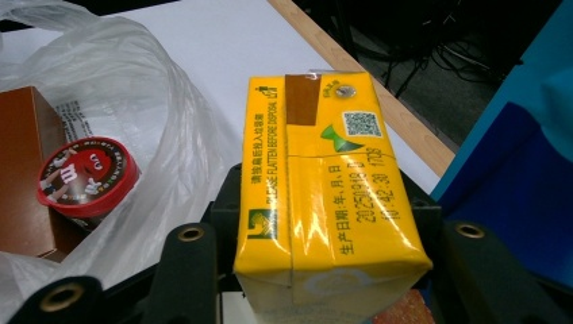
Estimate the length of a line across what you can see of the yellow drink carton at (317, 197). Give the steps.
Real span ≈ 4.0 cm
Edges: (241, 197), (407, 197)
Apparent span = 407 − 241 = 166 px
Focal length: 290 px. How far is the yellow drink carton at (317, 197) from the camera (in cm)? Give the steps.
Depth = focal length × real span / apparent span = 290 × 4.0 / 166 = 7.0 cm
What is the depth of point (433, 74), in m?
1.528
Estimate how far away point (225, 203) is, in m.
0.076
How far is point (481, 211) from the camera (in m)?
0.128
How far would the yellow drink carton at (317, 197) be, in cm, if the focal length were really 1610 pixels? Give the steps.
Depth = focal length × real span / apparent span = 1610 × 4.0 / 166 = 38.8 cm
